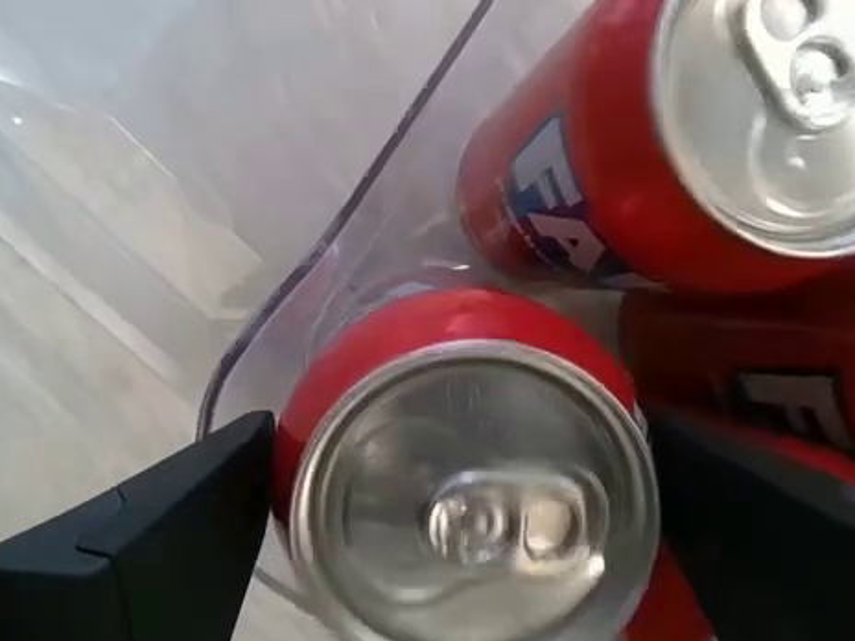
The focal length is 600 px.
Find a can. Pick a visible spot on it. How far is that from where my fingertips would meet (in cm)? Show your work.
Where the fingertips would meet: pixel (466, 434), depth ≈ 10.9 cm
Can: pixel (465, 503), depth ≈ 8.2 cm
Forward = object depth - fingertip depth = 8.2 - 10.9 = -2.7 cm
Right of the fingertips ≈ -0.3 cm
Down from the fingertips ≈ 0.5 cm
Distance = √(forward² + right² + down²) = √((-2.7)² + (-0.3)² + 0.5²) = 2.8 cm
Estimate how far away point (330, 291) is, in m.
0.209
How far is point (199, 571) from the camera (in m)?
0.076
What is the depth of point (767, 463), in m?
0.081
